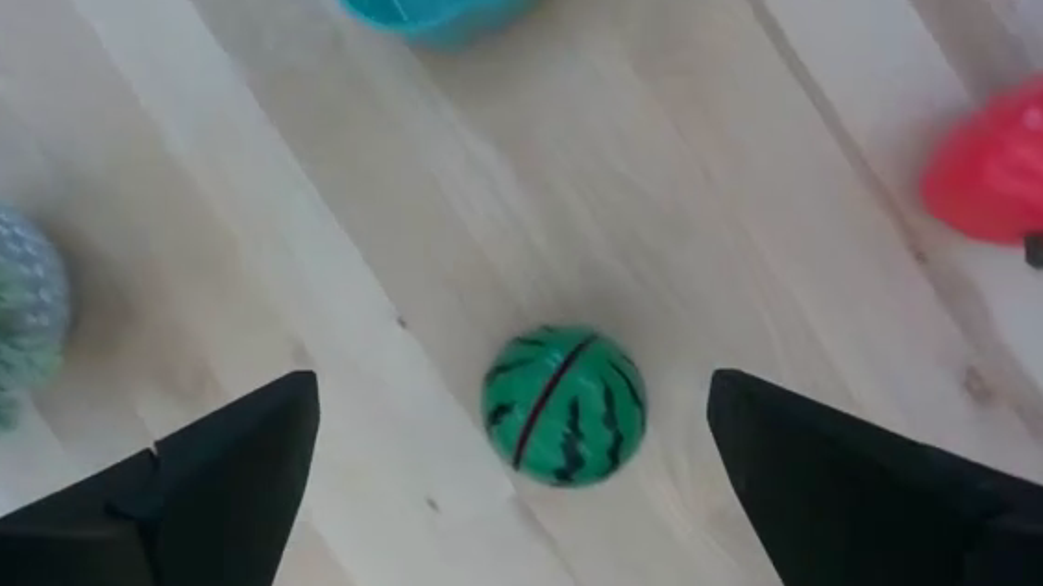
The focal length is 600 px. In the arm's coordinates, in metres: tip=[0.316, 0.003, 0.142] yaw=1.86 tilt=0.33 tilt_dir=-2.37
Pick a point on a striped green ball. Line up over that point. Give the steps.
Striped green ball: at (566, 405)
Where the gripper would land: (542, 336)
Offset right in the picture ≈ 0.009 m
Offset up in the picture ≈ -0.022 m
Picture right, in the arm's axes = (cos(yaw), sin(yaw)) = (cos(1.86), sin(1.86)) = (-0.285, 0.958)
Picture up, in the arm's axes = (-sin(yaw), cos(yaw)) = (-0.958, -0.285)
Move = offset right * picture right + offset up * picture up = 0.009 * (-0.285, 0.958) + (-0.022) * (-0.958, -0.285) = (0.019, 0.015) m
Goal = tip + move = (0.316, 0.003) + (0.019, 0.015) = (0.335, 0.018) m
Length of the move = sqrt(0.019^2 + 0.015^2) = 0.024 m
Already lined up (within 0.02 m)? 0.024 >= 0.02, so no
